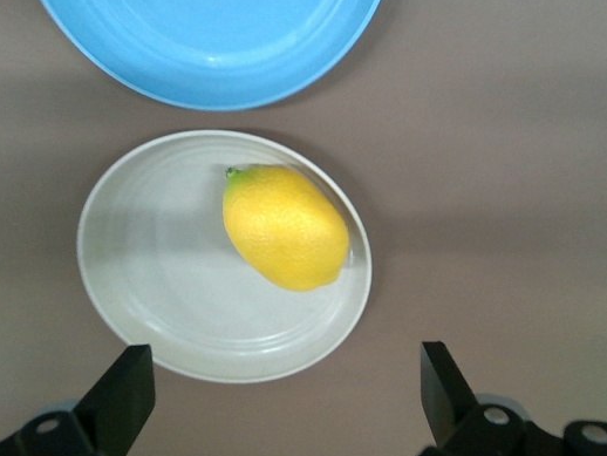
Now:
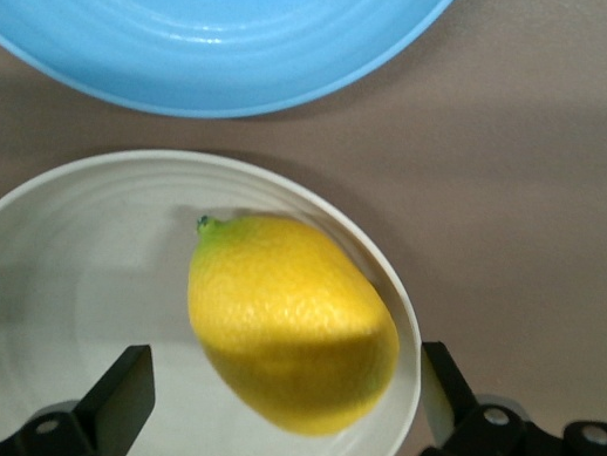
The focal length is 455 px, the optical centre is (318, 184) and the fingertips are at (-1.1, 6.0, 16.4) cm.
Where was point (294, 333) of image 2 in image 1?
[281, 228]
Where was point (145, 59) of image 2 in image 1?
[189, 77]
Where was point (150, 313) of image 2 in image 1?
[201, 232]
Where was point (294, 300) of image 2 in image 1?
[280, 209]
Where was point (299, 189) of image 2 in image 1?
[285, 149]
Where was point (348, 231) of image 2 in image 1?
[317, 173]
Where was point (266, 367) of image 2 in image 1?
[270, 249]
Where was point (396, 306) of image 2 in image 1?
[349, 218]
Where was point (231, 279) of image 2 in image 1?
[246, 200]
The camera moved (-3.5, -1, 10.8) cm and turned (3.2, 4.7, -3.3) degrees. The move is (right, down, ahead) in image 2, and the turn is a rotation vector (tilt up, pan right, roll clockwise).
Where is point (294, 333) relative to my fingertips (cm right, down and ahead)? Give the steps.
Match in image 1: (281, 228)
Lens distortion: small
Corrected for the turn = (281, 228) rotated by (-3.2, -4.7, 3.3) degrees = (239, 251)
Disparity in y = 251 - 333 = -82 px
Pixels from centre = 251 - 184 = 67 px
Depth = (focal length × move down - pixels from centre × move ahead) / disparity = (455 × (-1) - 67 × 10.8) / (-82) = (-455 - 723.6) / (-82) = -1178.6 / (-82) = 14.4 cm
Right of the camera = (x - centre x) × depth / focal length = (294 - 318) × 14.4 / 455 = -0.8 cm
Down from the camera = (y - centre y) × depth / focal length = (333 - 184) × 14.4 / 455 = 4.7 cm
Offset = (right, down, depth) - fingertips = (-0.8, 4.7, 14.4) - (-1.1, 6.0, 16.4) = (0.3, -1.3, -2.0) cm
Is that point where the fingertips would close? maybe
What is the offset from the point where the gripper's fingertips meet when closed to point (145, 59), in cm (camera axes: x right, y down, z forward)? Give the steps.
Match in image 1: (189, 77)
Lens distortion: small
Corrected for the turn = (189, 77) rotated by (-3.2, -4.7, 3.3) degrees = (155, 93)
Disparity in y = 93 - 59 = 34 px
Pixels from centre = 93 - 184 = -91 px
Depth = (focal length × move down - pixels from centre × move ahead) / disparity = (455 × (-1) - (-91) × 10.8) / 34 = (-455 - (-982.8)) / 34 = 527.8 / 34 = 15.5 cm
Right of the camera = (x - centre x) × depth / focal length = (145 - 318) × 15.5 / 455 = -5.9 cm
Down from the camera = (y - centre y) × depth / focal length = (59 - 184) × 15.5 / 455 = -4.3 cm
Offset = (right, down, depth) - fingertips = (-5.9, -4.3, 15.5) - (-1.1, 6.0, 16.4) = (-4.8, -10.3, -0.9) cm
Is that point where the fingertips would close? no
